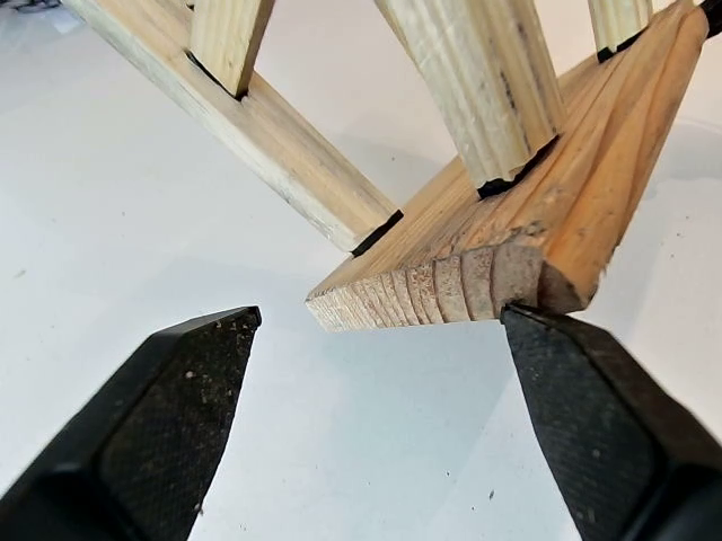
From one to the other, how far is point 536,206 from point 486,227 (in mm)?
13

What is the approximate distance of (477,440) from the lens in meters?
0.176

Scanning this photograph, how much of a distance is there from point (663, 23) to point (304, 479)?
0.926 ft

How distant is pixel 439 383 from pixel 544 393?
0.124 meters

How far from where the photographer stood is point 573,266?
79 mm

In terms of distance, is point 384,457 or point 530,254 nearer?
point 530,254

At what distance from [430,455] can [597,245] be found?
13.3 cm

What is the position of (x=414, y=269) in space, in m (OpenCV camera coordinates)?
(0.014, -0.007, 0.105)

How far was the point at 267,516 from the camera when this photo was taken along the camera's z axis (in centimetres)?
16.1

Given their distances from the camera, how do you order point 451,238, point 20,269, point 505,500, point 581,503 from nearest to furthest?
point 581,503, point 451,238, point 505,500, point 20,269

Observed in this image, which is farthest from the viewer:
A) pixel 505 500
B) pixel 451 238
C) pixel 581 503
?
pixel 505 500

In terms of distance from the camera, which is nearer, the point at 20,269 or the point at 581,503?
the point at 581,503

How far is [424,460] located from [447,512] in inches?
0.92

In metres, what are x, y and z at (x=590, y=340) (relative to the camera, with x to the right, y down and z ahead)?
(0.042, 0.009, 0.066)

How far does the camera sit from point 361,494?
6.49 inches

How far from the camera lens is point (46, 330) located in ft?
0.763

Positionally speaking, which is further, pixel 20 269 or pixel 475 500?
pixel 20 269

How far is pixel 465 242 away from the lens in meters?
0.093

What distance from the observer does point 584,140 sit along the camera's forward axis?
97 millimetres

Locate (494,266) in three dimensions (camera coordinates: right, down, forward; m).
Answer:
(0.031, -0.007, 0.085)

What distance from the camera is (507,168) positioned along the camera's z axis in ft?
0.323

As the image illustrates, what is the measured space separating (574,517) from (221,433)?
0.076 meters

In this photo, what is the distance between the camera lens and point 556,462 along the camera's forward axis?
7.2cm
